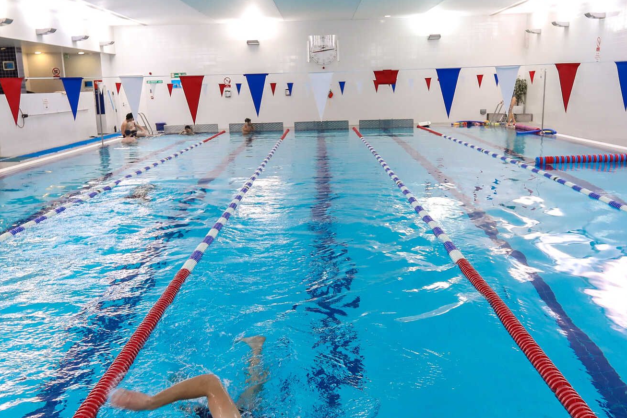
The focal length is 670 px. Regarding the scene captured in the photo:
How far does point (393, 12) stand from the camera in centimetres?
1914

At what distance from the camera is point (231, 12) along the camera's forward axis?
17682 mm

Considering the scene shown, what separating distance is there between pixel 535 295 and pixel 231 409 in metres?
2.73

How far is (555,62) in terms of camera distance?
17867mm

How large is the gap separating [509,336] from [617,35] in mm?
12408

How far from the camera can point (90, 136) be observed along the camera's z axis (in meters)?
18.8

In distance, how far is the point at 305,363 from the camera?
12.5 feet

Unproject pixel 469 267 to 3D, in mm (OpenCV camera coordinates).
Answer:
(1263, 478, 5379)

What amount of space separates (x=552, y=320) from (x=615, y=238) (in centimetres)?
232

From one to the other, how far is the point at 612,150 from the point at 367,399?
10608mm

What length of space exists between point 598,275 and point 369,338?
7.03 feet

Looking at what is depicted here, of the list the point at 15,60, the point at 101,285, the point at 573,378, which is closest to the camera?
the point at 573,378

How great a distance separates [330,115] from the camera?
21.1 m

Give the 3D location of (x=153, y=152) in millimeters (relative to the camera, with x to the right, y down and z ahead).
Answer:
(-3479, -1188, 14768)

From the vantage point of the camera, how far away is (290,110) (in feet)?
68.8

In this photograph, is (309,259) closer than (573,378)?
No

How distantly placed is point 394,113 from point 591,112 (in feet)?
20.9

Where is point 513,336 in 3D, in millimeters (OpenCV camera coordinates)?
(1215, 782, 4028)

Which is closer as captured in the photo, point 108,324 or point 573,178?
point 108,324

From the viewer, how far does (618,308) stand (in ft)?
14.5

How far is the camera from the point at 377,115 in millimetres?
20946

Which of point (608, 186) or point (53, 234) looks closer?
point (53, 234)

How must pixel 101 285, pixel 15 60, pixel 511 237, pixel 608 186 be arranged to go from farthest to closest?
1. pixel 15 60
2. pixel 608 186
3. pixel 511 237
4. pixel 101 285
